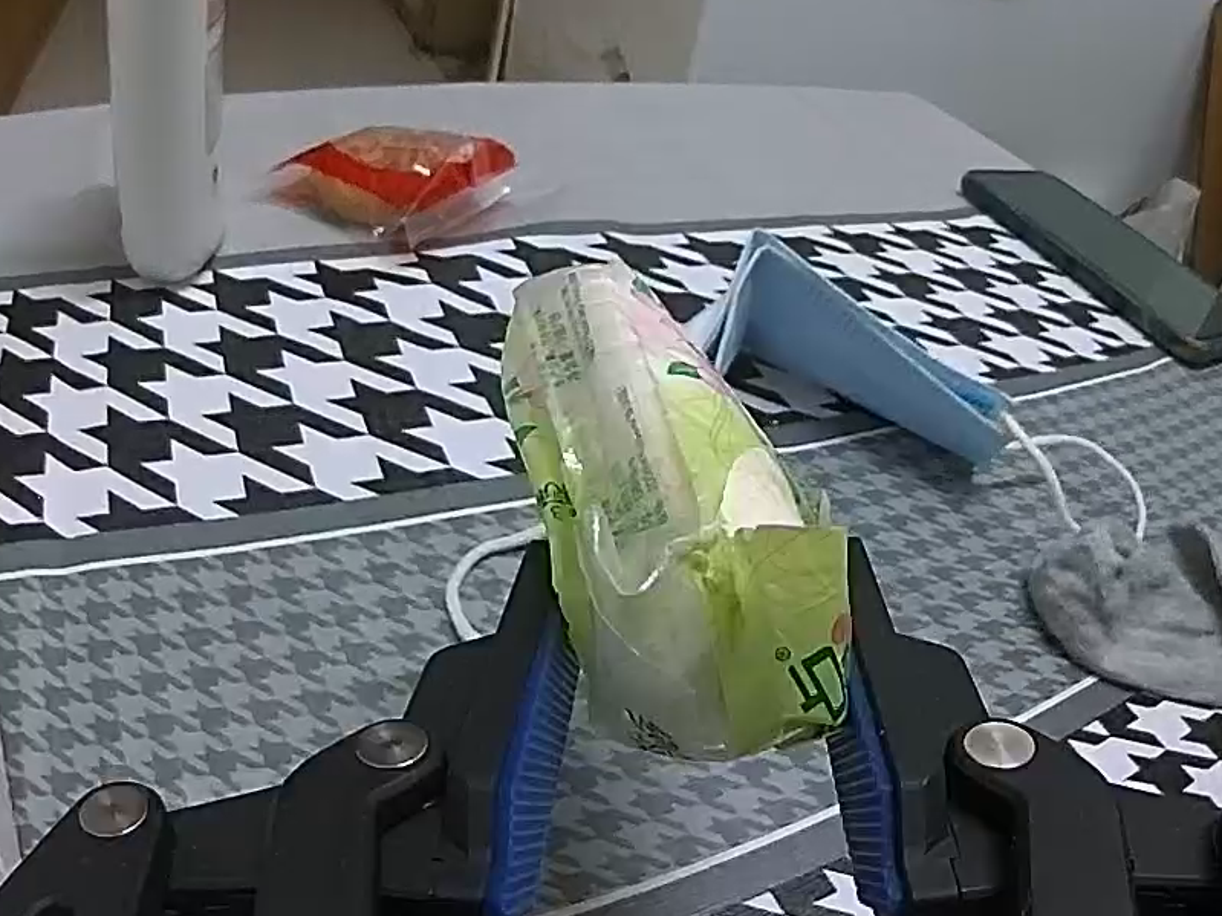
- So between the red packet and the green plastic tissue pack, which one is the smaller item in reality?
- the green plastic tissue pack
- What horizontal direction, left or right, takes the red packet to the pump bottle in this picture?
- left
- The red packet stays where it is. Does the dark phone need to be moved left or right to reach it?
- left
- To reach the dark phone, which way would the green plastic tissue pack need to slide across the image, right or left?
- right
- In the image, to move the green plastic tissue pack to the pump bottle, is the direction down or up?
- up
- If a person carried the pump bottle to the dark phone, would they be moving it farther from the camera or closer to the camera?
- farther
